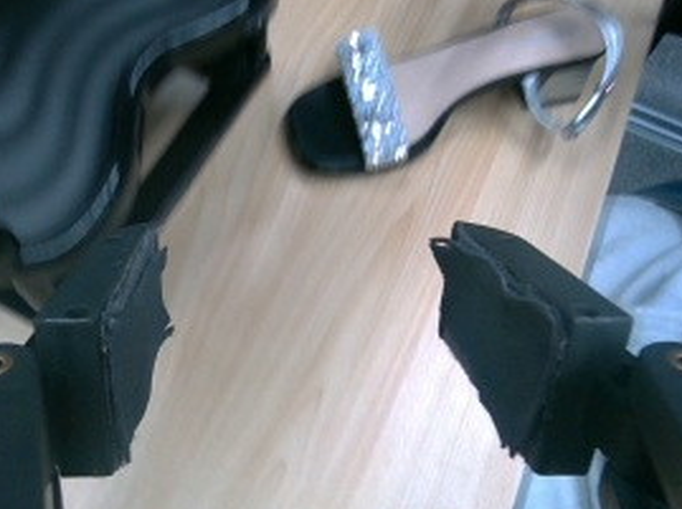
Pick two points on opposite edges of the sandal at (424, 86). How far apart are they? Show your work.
True span ≈ 22.5 cm
Opposite edges: (290, 109), (620, 53)
Apparent span = √((620 − 290)² + (109 − 53)²) = 335 px
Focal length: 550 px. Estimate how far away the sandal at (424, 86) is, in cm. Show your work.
Distance from the camera = focal length × true span ÷ apparent span = 550 × 22.5 ÷ 335 = 36.9 cm
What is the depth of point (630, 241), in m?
0.439
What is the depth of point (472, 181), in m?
0.398
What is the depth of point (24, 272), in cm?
24.9
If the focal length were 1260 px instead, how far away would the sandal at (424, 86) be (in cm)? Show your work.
Distance from the camera = focal length × true span ÷ apparent span = 1260 × 22.5 ÷ 335 = 84.6 cm
